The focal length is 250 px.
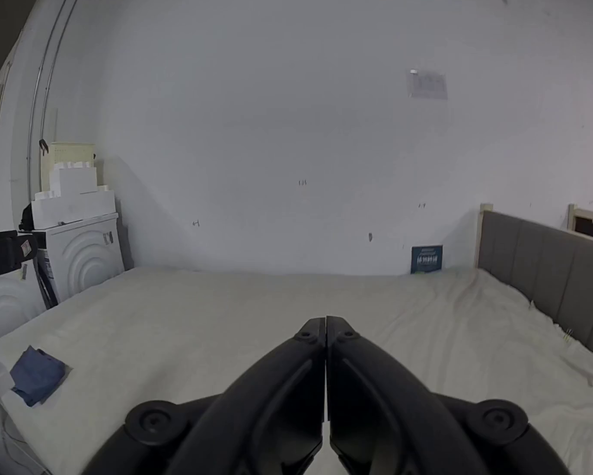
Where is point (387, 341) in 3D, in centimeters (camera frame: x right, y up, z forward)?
(25.1, -30.1, 63.3)

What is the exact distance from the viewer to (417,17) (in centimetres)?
86.9

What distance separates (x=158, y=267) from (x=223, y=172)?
2.304 ft

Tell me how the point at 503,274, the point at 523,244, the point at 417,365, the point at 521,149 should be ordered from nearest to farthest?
the point at 417,365
the point at 523,244
the point at 503,274
the point at 521,149

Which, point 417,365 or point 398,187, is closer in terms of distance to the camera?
point 417,365

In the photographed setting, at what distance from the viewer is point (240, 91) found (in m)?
1.171

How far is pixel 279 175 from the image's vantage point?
4.049 feet

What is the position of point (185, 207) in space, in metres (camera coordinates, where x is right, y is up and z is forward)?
(-0.668, 0.171, 1.373)

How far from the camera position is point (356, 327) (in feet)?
2.396

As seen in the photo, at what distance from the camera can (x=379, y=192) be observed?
1.159m

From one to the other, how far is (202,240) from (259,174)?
20.53 inches

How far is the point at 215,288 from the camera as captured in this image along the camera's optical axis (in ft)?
3.583

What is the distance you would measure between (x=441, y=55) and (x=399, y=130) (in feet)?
1.753

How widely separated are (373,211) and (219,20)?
4.951ft

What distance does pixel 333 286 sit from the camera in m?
1.086

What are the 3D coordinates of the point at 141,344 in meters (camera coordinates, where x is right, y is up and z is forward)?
(-0.497, -0.343, 0.643)

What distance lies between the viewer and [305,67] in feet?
3.547

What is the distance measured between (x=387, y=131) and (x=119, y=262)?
181.0 centimetres

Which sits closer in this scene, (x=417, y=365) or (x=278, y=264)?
(x=417, y=365)

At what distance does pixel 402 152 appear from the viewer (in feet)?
3.585

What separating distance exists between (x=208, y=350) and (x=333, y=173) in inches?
37.41

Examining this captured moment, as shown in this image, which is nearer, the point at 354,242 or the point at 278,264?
the point at 354,242

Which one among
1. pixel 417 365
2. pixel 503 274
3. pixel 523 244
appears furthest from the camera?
pixel 503 274
